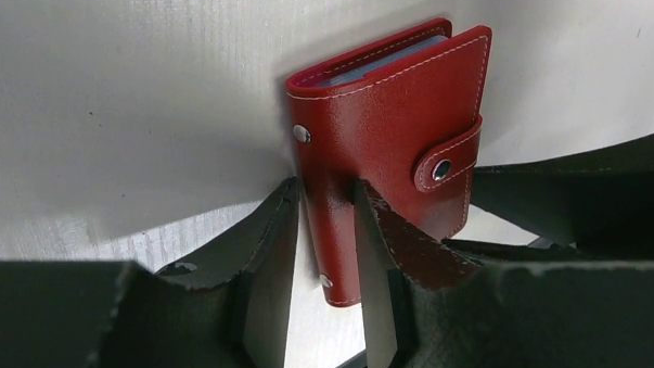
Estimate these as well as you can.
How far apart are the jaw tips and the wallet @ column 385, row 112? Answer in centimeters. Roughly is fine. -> 3
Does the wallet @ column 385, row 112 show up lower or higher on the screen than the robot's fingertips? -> higher
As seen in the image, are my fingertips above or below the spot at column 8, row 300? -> above
